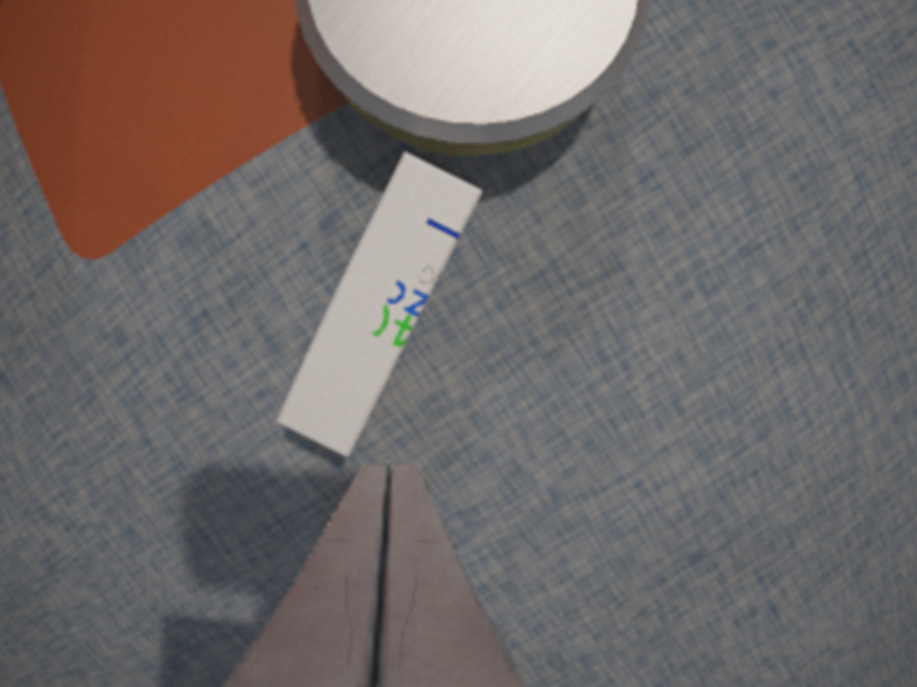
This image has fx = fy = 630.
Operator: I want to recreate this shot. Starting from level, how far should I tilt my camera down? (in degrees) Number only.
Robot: 79
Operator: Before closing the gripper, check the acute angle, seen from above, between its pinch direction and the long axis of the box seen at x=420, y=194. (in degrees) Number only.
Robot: 62
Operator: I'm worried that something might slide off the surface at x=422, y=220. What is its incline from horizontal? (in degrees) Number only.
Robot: 0
